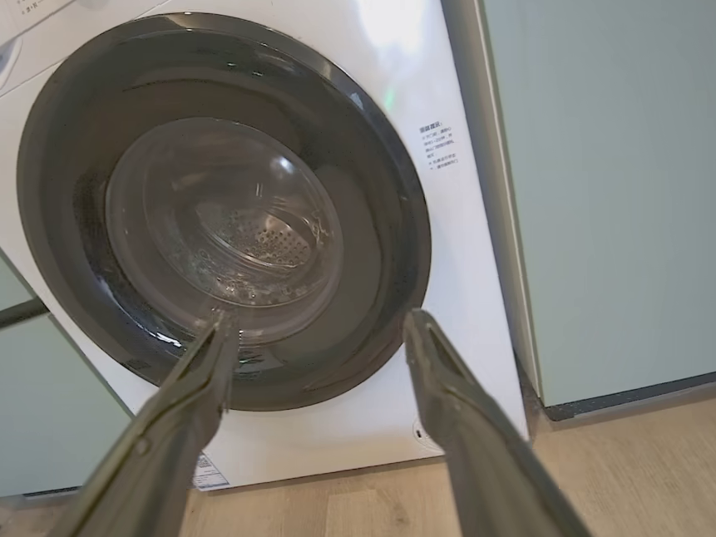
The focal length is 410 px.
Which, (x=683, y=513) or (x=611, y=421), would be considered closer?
(x=683, y=513)

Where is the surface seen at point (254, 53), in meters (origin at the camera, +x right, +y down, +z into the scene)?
(-0.098, -0.203, 0.371)

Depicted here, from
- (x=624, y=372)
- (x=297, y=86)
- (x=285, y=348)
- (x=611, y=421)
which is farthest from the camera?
(x=611, y=421)

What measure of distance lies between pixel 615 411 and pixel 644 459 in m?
0.087

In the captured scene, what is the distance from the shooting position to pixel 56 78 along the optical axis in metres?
0.378

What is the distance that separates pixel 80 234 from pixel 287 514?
562 millimetres

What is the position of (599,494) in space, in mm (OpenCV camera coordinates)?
(332, 313, 599)

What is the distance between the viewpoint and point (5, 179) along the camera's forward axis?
0.446 meters

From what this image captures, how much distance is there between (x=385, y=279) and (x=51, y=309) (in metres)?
0.477

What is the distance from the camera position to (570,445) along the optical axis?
671mm

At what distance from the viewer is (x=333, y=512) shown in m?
0.681

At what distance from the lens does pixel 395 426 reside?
2.119 ft

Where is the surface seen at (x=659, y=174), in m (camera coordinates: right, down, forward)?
(0.333, -0.105, 0.477)

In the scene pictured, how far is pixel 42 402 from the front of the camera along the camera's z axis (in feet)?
2.161

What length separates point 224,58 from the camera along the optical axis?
37.4 cm

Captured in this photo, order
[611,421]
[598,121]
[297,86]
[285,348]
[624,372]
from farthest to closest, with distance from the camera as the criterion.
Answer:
[611,421], [624,372], [285,348], [598,121], [297,86]

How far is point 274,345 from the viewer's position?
55.1 centimetres

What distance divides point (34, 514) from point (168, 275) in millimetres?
834

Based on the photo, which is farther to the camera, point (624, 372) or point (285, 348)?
point (624, 372)

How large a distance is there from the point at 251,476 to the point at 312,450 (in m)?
0.143

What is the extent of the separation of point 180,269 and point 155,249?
41 millimetres

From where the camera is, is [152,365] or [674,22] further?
[152,365]

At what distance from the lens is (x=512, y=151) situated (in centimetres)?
45.9
